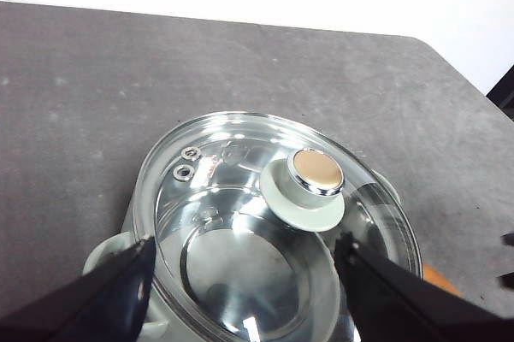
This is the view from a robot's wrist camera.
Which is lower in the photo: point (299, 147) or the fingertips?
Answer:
The fingertips
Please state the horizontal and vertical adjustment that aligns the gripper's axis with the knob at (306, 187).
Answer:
Right by 4.1 cm, down by 3.4 cm
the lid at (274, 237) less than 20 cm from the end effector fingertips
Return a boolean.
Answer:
False
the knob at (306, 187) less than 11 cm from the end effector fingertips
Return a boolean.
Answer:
False
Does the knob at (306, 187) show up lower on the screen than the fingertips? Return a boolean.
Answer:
False
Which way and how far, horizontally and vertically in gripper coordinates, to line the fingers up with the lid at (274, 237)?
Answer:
Right by 3.2 cm, down by 15.5 cm
